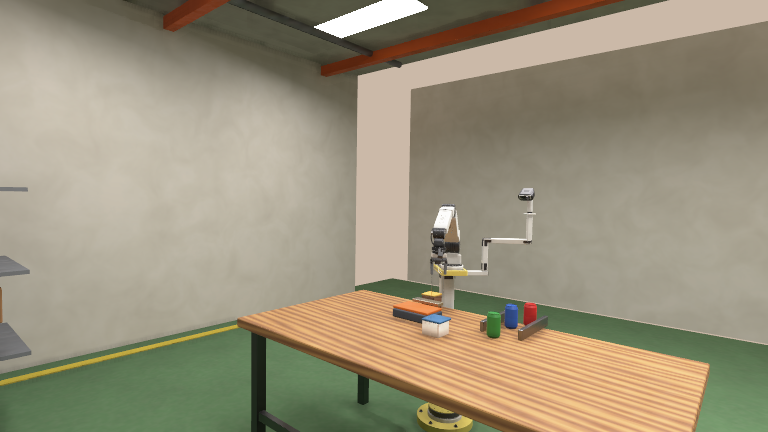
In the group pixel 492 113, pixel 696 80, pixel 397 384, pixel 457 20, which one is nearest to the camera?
pixel 397 384

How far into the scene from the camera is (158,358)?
12.268ft

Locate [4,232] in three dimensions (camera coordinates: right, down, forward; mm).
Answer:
(-2997, 130, 3357)

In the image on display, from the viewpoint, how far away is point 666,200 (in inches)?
193.82

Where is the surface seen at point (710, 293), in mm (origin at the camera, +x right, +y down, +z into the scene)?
(3593, 853, 4678)

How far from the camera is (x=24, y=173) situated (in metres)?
3.434

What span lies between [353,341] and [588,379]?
984 mm

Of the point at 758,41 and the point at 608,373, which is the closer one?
the point at 608,373

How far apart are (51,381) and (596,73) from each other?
6428 millimetres

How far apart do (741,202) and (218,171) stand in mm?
5611

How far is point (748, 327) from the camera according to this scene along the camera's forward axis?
447.6 centimetres

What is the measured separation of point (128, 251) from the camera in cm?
403.3

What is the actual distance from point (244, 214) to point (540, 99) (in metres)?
4.192

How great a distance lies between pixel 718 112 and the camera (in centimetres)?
459.5

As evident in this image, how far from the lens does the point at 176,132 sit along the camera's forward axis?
14.180 ft

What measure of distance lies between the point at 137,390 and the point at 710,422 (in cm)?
398.1

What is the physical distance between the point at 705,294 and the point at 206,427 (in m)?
5.120

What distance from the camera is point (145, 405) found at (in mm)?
2909

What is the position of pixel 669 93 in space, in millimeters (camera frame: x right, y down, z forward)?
(3277, -1406, 4879)

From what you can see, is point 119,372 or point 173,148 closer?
point 119,372

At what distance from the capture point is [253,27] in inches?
177.11

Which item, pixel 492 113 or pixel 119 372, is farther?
pixel 492 113

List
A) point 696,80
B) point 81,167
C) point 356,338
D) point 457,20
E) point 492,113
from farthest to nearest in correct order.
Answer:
1. point 492,113
2. point 696,80
3. point 457,20
4. point 81,167
5. point 356,338
